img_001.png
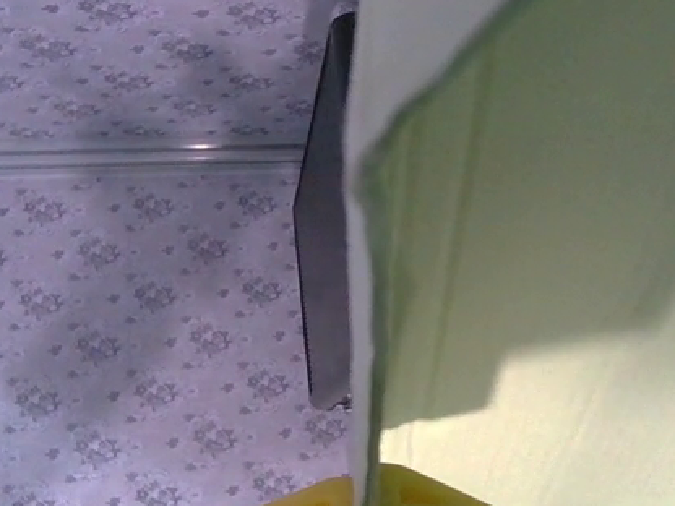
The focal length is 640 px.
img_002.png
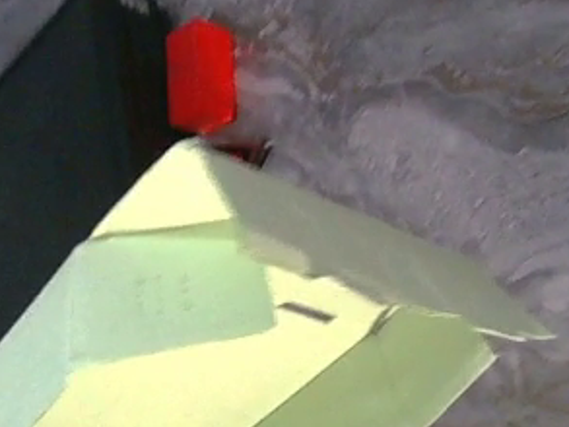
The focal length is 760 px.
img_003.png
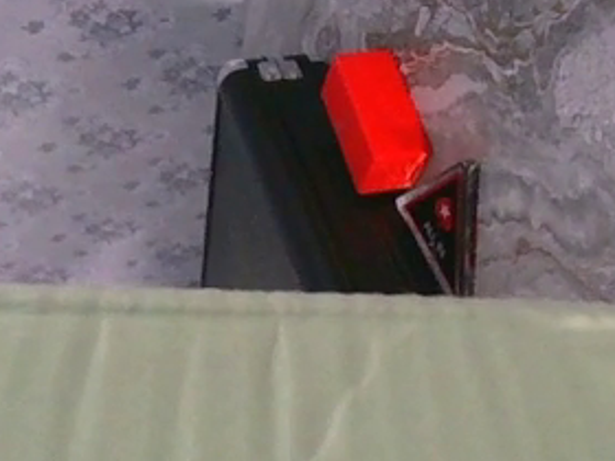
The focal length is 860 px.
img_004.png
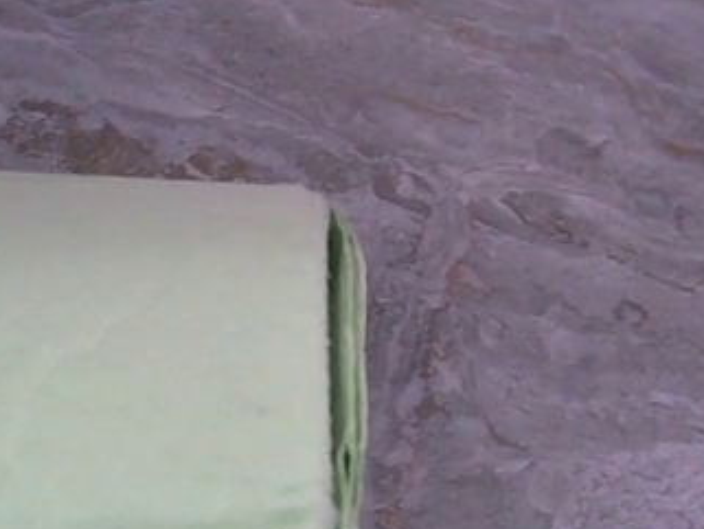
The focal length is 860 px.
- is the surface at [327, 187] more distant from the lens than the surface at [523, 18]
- no
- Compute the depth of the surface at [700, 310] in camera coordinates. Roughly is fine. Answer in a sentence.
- Relative to the camera, the surface at [700, 310] sits at a depth of 0.37 m.
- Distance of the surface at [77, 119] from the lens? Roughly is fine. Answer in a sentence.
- Relative to the camera, the surface at [77, 119] sits at a depth of 0.33 m.
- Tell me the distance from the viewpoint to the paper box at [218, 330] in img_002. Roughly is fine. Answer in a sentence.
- The estimated depth of the paper box at [218, 330] in img_002 from the camera is 0.16 m.
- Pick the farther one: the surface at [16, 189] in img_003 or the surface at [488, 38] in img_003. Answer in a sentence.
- Of the surface at [16, 189] in img_003 and the surface at [488, 38] in img_003, the one farther from the camera is the surface at [16, 189] in img_003.
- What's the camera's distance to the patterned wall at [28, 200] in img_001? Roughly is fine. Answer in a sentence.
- The camera sees the patterned wall at [28, 200] in img_001 at a depth of 0.79 m.
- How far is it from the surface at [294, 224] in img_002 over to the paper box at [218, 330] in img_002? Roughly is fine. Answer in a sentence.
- The real-world distance between the surface at [294, 224] in img_002 and the paper box at [218, 330] in img_002 is approximately 0.03 m.
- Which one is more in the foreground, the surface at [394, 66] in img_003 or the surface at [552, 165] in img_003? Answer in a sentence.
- From the camera's viewpoint, the closer of the surface at [394, 66] in img_003 and the surface at [552, 165] in img_003 is the surface at [552, 165] in img_003.
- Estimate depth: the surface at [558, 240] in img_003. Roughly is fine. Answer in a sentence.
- Seen from the camera, the surface at [558, 240] in img_003 lies at a depth of 0.31 m.
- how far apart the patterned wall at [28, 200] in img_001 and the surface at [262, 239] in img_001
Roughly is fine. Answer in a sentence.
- In the real scene, the patterned wall at [28, 200] in img_001 and the surface at [262, 239] in img_001 are separated by 0.29 m, point to point.
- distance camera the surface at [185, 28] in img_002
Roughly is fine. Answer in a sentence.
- Seen from the camera, the surface at [185, 28] in img_002 lies at a depth of 0.47 m.
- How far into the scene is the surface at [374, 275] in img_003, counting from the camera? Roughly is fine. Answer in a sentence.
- As far as I can tell, the surface at [374, 275] in img_003 is 0.38 m from the camera.
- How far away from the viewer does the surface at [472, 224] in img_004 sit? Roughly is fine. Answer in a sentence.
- The z-distance from the camera to the surface at [472, 224] in img_004 is 0.36 m.
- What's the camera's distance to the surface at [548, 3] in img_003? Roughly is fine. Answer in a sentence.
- The distance from the camera to the surface at [548, 3] in img_003 is 0.30 m.
